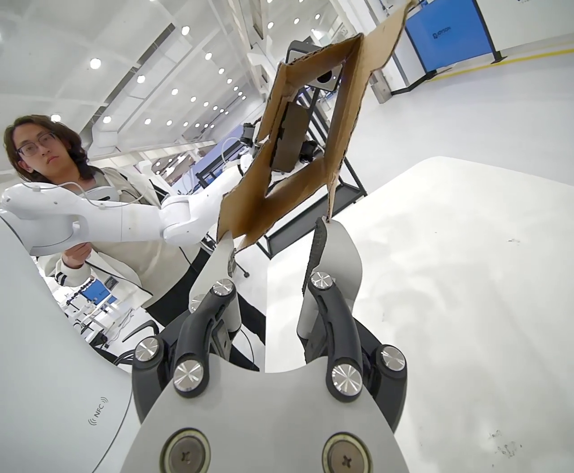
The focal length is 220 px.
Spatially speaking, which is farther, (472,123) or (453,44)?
(453,44)

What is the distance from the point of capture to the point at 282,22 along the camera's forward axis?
15.571 feet

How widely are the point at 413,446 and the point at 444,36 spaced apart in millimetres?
4198

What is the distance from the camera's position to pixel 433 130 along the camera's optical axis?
1945 millimetres

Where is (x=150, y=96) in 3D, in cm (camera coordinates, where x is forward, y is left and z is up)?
(471.9, 270.3, 306.3)

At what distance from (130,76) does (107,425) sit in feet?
20.186

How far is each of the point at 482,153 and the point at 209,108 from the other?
5.852 m

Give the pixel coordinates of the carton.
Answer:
[287,188]

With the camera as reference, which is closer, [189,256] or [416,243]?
[416,243]

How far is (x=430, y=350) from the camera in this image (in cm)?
25.8

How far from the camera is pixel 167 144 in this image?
18.767 ft

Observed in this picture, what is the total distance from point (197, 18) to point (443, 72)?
4.645 meters

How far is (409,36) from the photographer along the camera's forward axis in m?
2.939

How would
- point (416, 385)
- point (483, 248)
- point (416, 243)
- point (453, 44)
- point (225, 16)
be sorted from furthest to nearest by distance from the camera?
1. point (225, 16)
2. point (453, 44)
3. point (416, 243)
4. point (483, 248)
5. point (416, 385)

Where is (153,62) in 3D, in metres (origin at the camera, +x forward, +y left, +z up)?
(4.361, 2.478, 3.614)

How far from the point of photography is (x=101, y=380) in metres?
0.313

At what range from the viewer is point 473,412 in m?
0.190

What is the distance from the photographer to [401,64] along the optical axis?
3.101m
